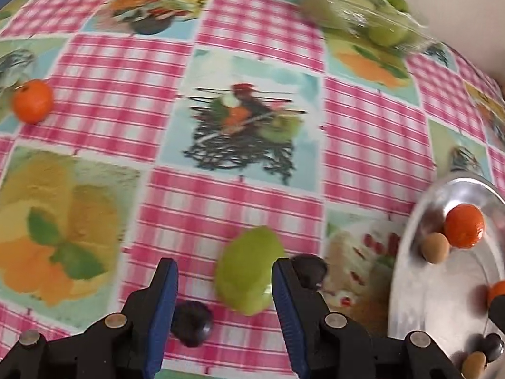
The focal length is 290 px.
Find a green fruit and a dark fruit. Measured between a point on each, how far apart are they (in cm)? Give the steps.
Green fruit: pixel (243, 267), depth ≈ 14.8 cm
Dark fruit: pixel (193, 318), depth ≈ 14.8 cm
Gap across the image ≈ 4.0 cm
Depth gap = 14.8 − 14.8 = 0.0 cm
Straight-line distance = √(gap across the image² + depth gap²) = √(4.0² + 0.0²) = 4.0 cm
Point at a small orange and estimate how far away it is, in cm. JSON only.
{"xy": [32, 100], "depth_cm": 18.0}
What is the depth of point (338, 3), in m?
0.230
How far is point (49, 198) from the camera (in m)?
0.181
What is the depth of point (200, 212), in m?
0.191
